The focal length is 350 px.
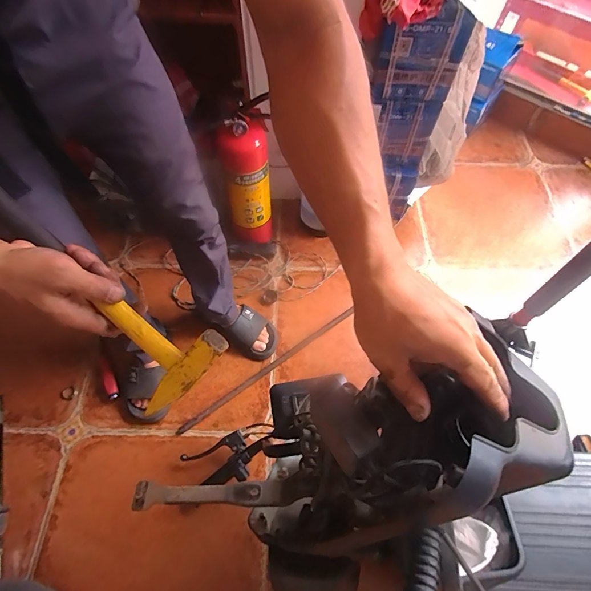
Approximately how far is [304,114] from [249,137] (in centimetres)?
59.8

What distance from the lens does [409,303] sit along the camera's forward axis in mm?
241

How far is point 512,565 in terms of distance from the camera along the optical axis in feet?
1.18

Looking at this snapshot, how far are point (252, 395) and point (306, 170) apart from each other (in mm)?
737

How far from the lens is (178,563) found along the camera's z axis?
0.76 metres

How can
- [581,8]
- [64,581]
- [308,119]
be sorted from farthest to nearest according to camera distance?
1. [581,8]
2. [64,581]
3. [308,119]

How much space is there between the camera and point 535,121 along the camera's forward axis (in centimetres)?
136.9

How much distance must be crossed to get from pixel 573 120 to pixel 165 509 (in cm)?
179.7

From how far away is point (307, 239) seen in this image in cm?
116.8

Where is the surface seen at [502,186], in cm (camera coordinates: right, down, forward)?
(76.7, -40.4, 128.9)

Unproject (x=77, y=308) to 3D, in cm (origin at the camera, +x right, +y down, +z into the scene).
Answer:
(-20.5, 1.3, 32.8)

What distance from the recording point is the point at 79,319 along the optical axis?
330mm

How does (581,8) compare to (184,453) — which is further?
(581,8)

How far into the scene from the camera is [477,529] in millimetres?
397

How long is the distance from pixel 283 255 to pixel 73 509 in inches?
32.72

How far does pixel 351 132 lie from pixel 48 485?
984mm

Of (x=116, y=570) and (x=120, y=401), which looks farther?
(x=120, y=401)

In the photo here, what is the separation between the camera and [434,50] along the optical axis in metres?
0.78

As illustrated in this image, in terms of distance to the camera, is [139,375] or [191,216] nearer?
[191,216]

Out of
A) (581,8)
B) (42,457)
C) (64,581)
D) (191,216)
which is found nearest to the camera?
(191,216)

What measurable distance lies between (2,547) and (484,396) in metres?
1.00

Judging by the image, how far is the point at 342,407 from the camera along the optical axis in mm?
298

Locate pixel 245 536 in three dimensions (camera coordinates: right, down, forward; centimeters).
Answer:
(-11.2, 53.6, 77.4)
